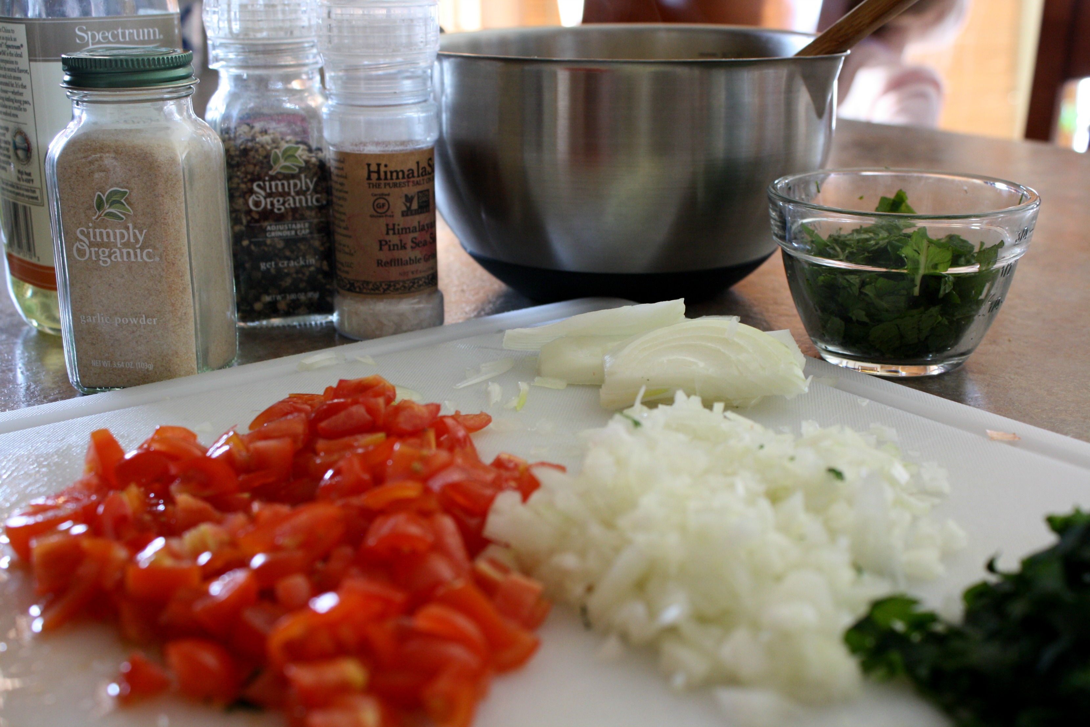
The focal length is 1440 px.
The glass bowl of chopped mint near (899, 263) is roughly 8.8 centimeters across.
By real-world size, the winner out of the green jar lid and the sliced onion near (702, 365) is the sliced onion.
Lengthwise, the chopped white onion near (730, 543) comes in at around 13.7 centimeters.
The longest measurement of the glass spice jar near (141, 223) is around 11.8 centimeters.
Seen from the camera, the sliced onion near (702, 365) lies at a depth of 51.9 centimeters.
